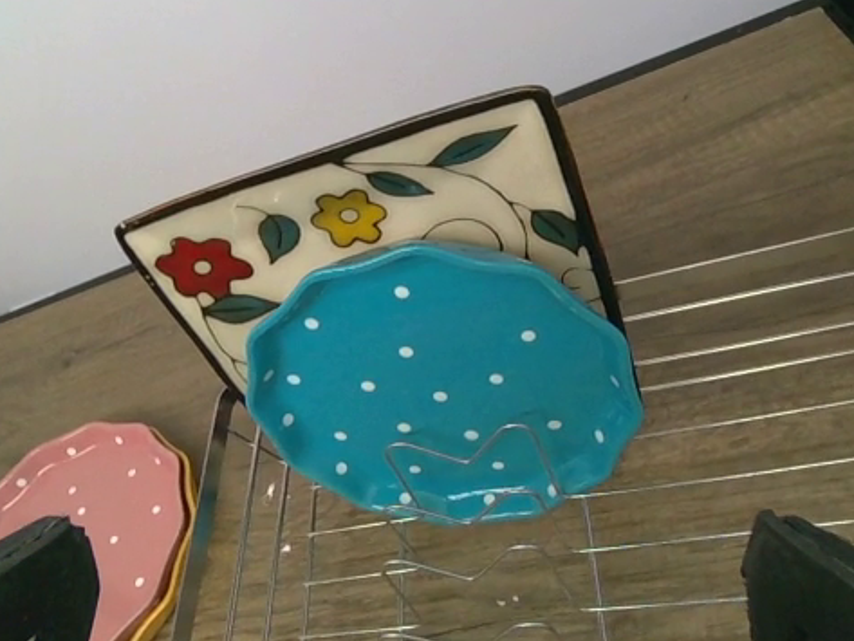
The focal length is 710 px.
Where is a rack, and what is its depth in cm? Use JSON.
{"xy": [809, 372], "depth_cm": 39.7}
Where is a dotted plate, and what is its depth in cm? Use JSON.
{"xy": [436, 381], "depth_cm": 36.1}
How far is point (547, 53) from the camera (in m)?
0.615
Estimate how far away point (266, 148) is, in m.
0.663
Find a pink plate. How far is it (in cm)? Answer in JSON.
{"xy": [107, 475], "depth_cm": 53.3}
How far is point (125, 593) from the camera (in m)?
0.467
